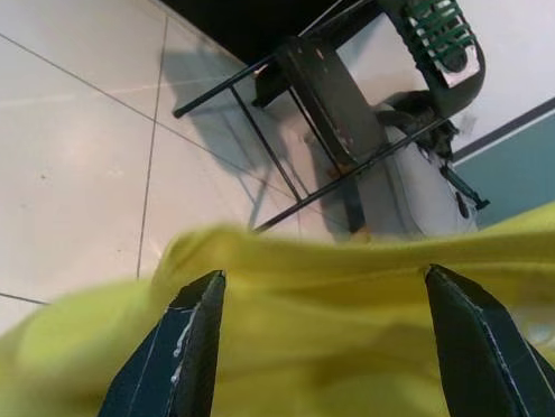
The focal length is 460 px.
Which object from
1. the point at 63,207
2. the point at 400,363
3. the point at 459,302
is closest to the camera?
the point at 459,302

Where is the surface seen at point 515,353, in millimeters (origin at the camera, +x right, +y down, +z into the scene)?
(42, 26, 78)

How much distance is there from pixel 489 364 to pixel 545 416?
12 millimetres

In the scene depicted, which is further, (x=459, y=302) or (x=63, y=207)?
(x=63, y=207)

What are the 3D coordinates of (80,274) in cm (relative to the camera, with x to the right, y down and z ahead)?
(-34.6, 11.5, 79.6)

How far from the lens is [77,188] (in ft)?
2.80

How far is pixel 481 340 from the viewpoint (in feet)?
0.27

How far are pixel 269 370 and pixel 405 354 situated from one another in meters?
0.04

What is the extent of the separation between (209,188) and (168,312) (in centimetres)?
102.7

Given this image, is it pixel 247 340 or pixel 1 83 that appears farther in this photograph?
pixel 1 83

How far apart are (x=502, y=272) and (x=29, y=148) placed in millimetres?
876

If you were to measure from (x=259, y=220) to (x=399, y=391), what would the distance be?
1.09 m

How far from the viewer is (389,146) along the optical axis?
118.1 cm

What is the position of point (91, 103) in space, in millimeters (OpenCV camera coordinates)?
(-388, -219, 949)

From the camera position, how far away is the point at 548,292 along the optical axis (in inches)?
4.46

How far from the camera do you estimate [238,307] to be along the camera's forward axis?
4.71 inches

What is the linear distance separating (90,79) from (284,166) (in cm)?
62.1

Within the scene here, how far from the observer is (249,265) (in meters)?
0.12

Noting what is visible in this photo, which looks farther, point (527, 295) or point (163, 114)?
point (163, 114)

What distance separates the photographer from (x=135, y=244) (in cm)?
89.3

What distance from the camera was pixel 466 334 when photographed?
3.48 inches

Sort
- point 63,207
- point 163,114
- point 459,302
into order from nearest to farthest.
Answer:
1. point 459,302
2. point 63,207
3. point 163,114

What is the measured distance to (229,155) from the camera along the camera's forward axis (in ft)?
4.01
